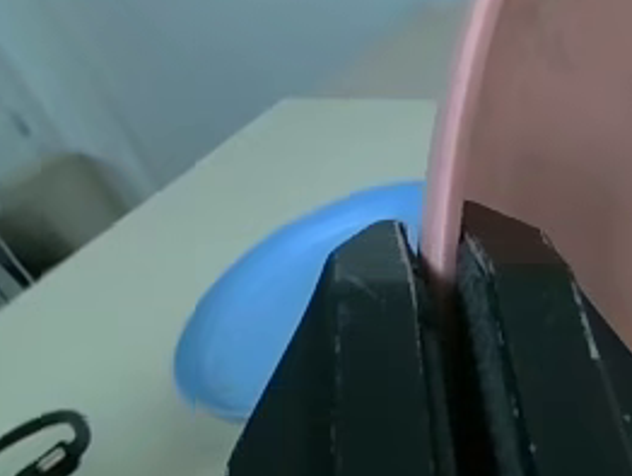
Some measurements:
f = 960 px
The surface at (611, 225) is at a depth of 12 cm.
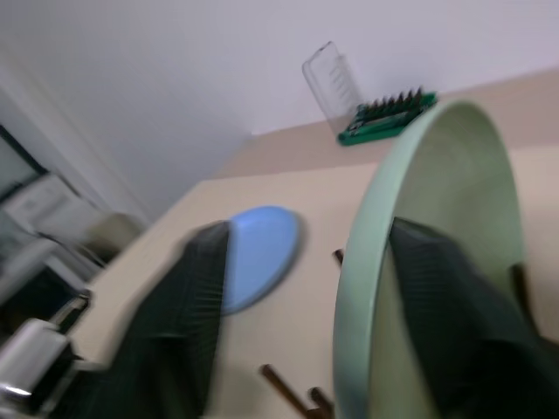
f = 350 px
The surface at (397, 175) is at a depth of 10 cm.
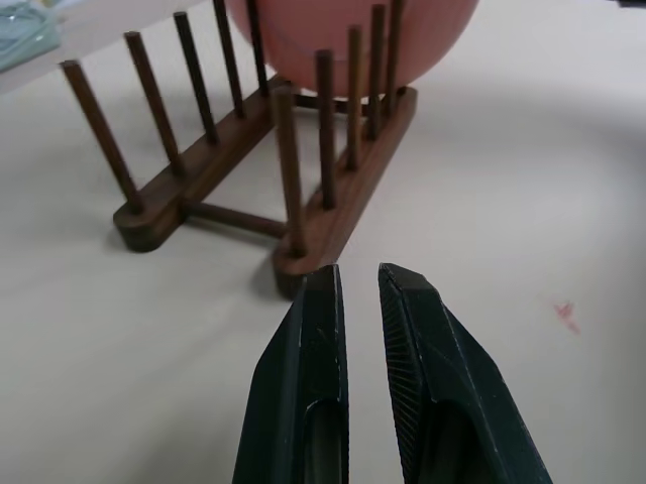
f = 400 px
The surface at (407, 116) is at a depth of 30 cm.
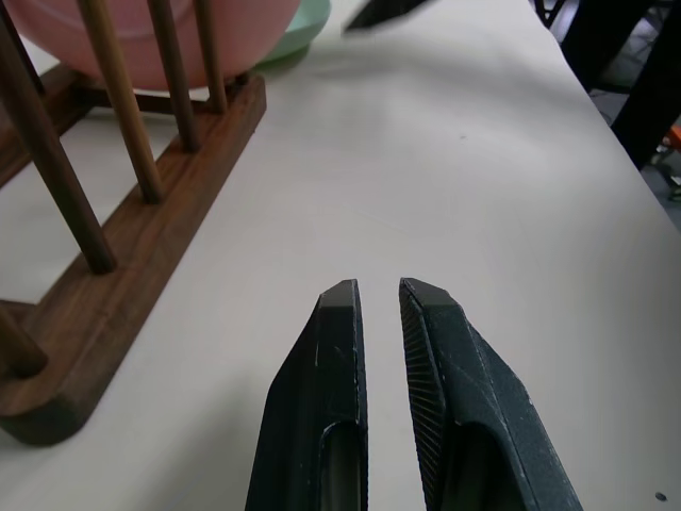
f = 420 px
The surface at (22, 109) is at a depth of 10 cm.
